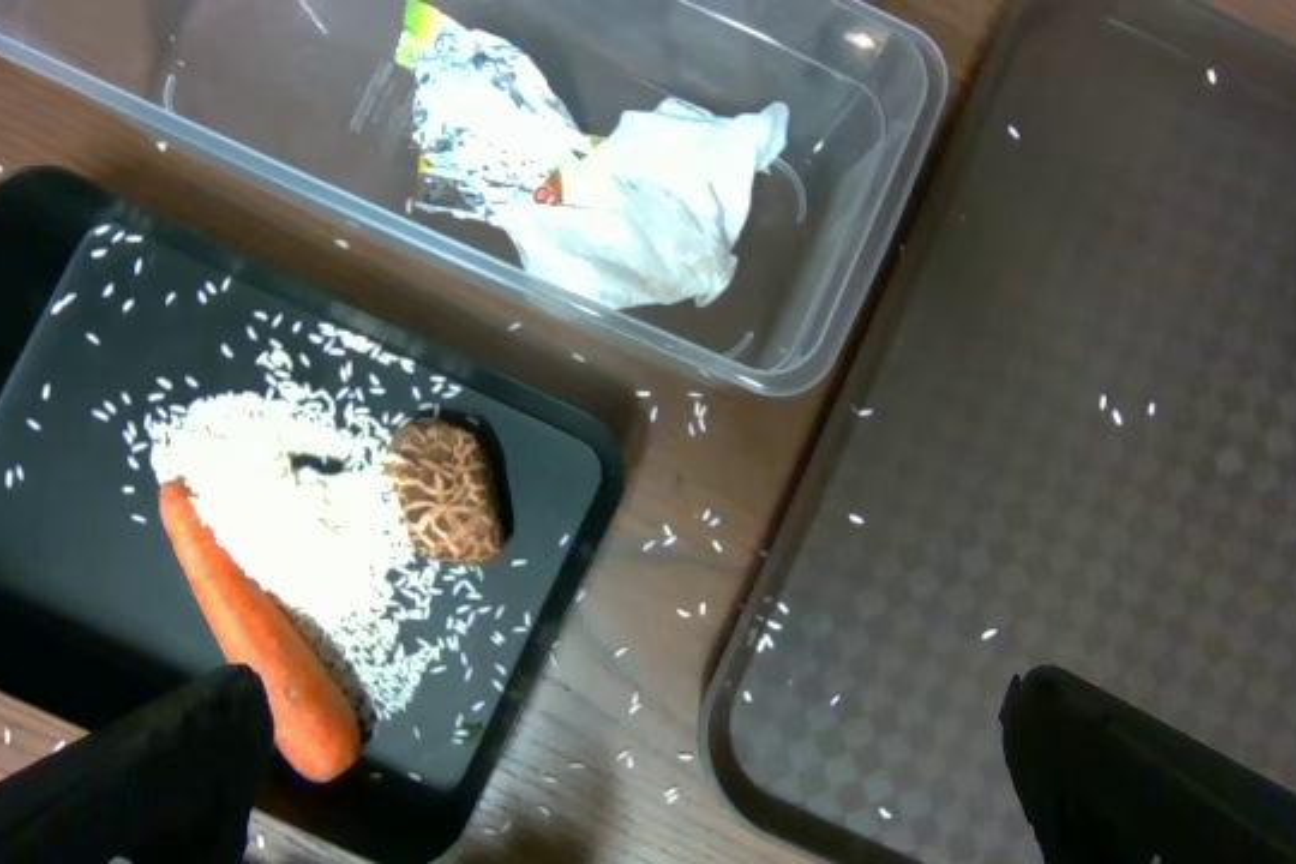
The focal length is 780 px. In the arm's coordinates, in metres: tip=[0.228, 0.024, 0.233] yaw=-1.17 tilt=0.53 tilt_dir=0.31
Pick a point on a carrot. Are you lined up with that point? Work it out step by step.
Carrot: pixel (262, 644)
Going straight down, the gripper lands at: (611, 550)
Error right in the picture: about -0.139 m
Error up in the picture: about -0.038 m
Picture right, in the arm's axes = (cos(yaw), sin(yaw)) = (cos(-1.17), sin(-1.17)) = (0.390, -0.921)
Picture up, in the arm's axes = (-sin(yaw), cos(yaw)) = (0.921, 0.390)
Move = error right * picture right + error up * picture up = -0.139 * (0.390, -0.921) + (-0.038) * (0.921, 0.390) = (-0.089, 0.113) m
New position = tip + move = (0.228, 0.024) + (-0.089, 0.113) = (0.139, 0.137) m
Length of the move = sqrt((-0.089)^2 + 0.113^2) = 0.144 m
Lined up (within 0.02 m)? 0.144 >= 0.02, so no
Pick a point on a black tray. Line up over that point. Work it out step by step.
Black tray: pixel (32, 591)
Going straight down, the gripper lands at: (611, 550)
Error right in the picture: about -0.247 m
Error up in the picture: about -0.020 m
Picture right, in the arm's axes = (cos(yaw), sin(yaw)) = (cos(-1.17), sin(-1.17)) = (0.390, -0.921)
Picture up, in the arm's axes = (-sin(yaw), cos(yaw)) = (0.921, 0.390)
Move = error right * picture right + error up * picture up = -0.247 * (0.390, -0.921) + (-0.020) * (0.921, 0.390) = (-0.115, 0.220) m
New position = tip + move = (0.228, 0.024) + (-0.115, 0.220) = (0.113, 0.244) m
Length of the move = sqrt((-0.115)^2 + 0.220^2) = 0.248 m
Lined up to begin with (within 0.02 m)? 0.248 >= 0.02, so no
